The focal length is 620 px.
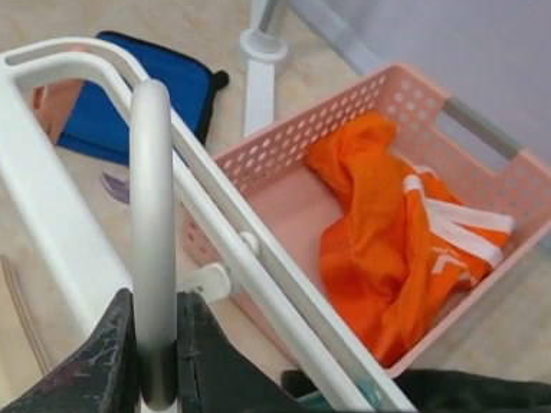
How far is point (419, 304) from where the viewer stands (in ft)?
1.665

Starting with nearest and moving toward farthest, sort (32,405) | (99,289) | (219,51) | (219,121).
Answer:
(32,405), (99,289), (219,121), (219,51)

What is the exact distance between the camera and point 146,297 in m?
0.110

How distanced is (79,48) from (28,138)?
0.062 meters

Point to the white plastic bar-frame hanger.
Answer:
(38,199)

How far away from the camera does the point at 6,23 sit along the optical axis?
2.141ft

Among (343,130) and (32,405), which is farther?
(343,130)

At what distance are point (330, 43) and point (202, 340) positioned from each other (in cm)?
72.5

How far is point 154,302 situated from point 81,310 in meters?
0.104

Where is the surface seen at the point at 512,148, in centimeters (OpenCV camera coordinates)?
(21.0, -5.2, 59.7)

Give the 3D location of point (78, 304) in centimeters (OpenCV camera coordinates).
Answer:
(-6.7, 3.3, 20.5)

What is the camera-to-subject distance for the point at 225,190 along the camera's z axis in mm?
243

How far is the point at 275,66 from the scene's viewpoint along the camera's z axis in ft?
2.247

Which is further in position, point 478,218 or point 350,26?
point 350,26

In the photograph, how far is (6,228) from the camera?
0.497 meters

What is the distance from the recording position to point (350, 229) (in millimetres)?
517

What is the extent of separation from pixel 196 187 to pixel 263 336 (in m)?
0.284

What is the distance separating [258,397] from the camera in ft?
0.276
